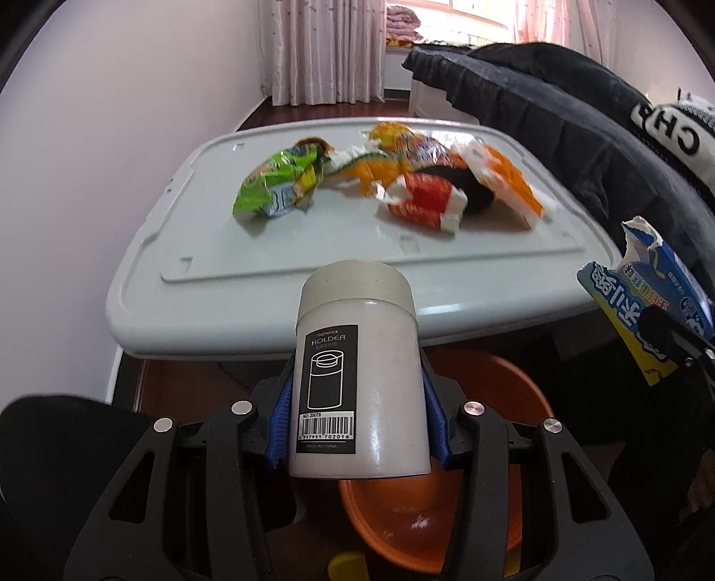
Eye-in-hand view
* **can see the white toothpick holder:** Yes.
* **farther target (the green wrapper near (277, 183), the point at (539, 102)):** The point at (539, 102).
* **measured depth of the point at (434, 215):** 25 cm.
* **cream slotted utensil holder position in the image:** Not in view.
